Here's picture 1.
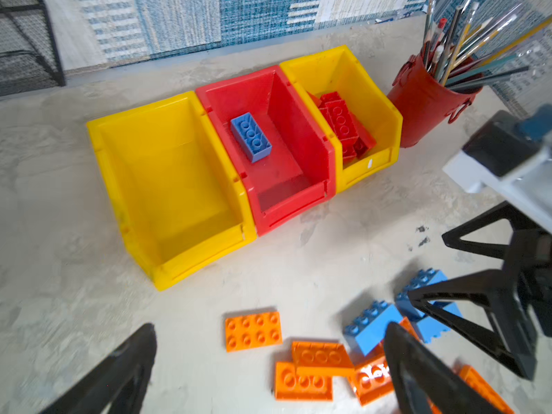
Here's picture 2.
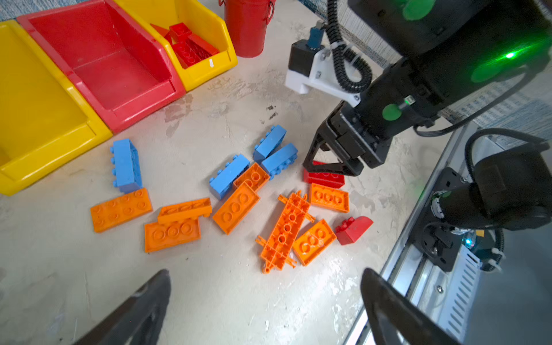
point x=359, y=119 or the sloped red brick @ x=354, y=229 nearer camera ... point x=359, y=119
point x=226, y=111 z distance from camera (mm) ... 357
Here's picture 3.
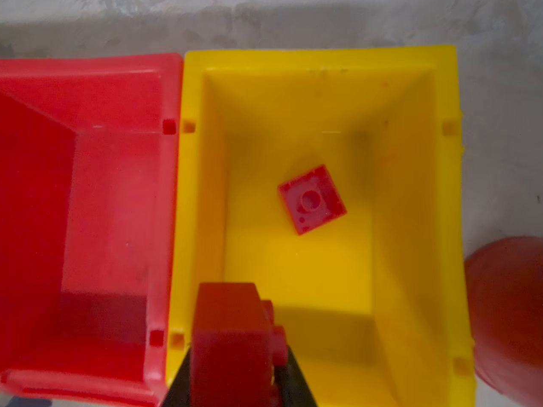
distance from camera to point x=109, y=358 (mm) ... 169
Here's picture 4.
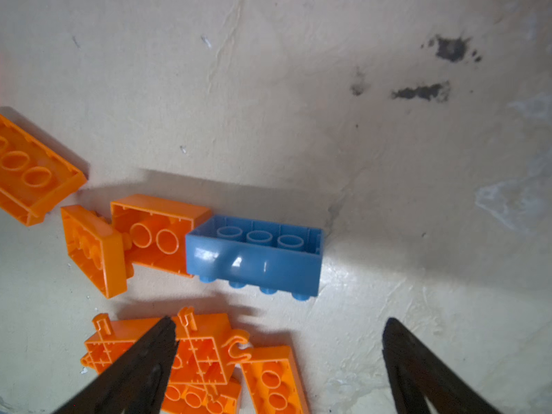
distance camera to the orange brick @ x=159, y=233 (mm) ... 124
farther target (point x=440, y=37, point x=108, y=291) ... point x=108, y=291
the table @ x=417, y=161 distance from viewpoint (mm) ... 110
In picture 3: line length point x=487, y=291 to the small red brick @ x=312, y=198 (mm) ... 103
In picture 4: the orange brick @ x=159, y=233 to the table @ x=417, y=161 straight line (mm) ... 134
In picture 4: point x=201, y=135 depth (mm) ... 129
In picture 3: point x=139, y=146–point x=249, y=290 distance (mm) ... 162
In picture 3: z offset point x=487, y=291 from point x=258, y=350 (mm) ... 104
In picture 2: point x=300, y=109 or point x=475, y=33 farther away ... point x=300, y=109
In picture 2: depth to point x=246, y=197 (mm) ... 268
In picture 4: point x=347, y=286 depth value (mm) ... 133
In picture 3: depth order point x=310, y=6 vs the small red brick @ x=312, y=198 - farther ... point x=310, y=6
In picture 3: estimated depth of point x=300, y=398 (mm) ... 72
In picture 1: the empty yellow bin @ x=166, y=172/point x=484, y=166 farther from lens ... empty yellow bin @ x=166, y=172
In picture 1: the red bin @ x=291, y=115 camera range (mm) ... 317
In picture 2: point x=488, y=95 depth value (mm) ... 455
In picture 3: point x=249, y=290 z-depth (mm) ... 90
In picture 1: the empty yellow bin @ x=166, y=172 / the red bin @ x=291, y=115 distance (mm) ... 188
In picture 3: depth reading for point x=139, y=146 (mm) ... 205
